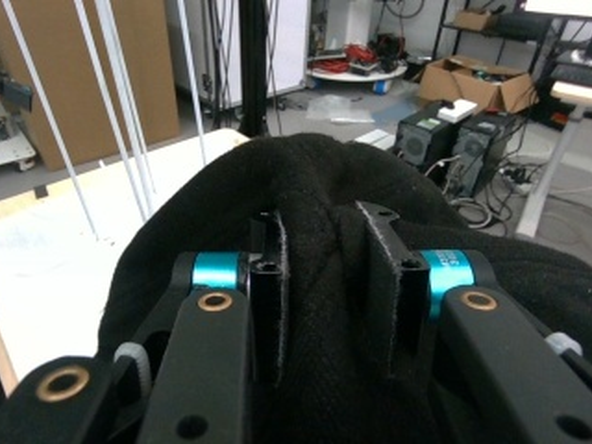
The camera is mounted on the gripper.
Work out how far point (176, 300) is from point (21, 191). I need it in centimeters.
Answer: 216.8 cm
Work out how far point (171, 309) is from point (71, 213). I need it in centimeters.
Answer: 69.0 cm
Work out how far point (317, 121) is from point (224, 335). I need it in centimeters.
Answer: 267.6 cm
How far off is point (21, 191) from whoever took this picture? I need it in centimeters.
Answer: 182.5 cm
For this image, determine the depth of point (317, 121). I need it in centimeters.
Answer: 264.5 cm
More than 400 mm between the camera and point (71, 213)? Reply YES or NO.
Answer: YES
